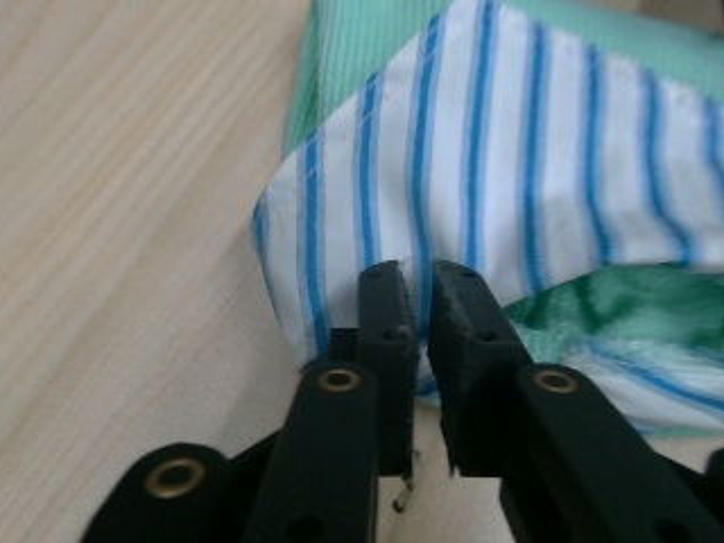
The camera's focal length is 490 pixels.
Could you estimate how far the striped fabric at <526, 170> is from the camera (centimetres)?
10.5 centimetres or so.

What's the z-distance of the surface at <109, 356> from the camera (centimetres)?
It's about 13.0 centimetres away.

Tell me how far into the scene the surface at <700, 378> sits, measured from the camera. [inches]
Depth: 3.8 inches.

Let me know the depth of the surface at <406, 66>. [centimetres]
Roughly 11.9 centimetres from the viewpoint.

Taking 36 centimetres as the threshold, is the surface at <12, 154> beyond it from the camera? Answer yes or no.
No.

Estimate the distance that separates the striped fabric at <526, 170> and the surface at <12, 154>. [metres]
I get 0.150 metres.

